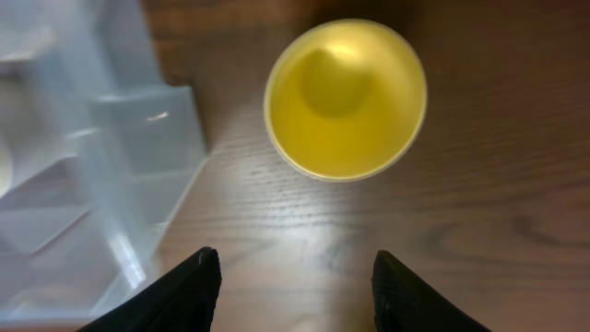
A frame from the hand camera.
<question>Distance of the spot at (520, 77) from the lens?
A. 215.1 centimetres
B. 98.9 centimetres
C. 20.9 centimetres
D. 45.5 centimetres</question>
<answer>C</answer>
<question>From the camera's point of view, is the spot at (118, 121) or the spot at (153, 272) farther away?
A. the spot at (118, 121)
B. the spot at (153, 272)</question>
<answer>B</answer>
<question>Between the spot at (184, 276) and the spot at (433, 46), which is at greater depth?
A. the spot at (433, 46)
B. the spot at (184, 276)</question>
<answer>A</answer>
<question>camera distance: the spot at (96, 228) less than the spot at (216, 153)?
A. No
B. Yes</question>
<answer>A</answer>
<question>Kindly provide the distance between the spot at (153, 272) and the spot at (520, 77).
A. 36.1 centimetres
B. 20.9 centimetres</question>
<answer>A</answer>
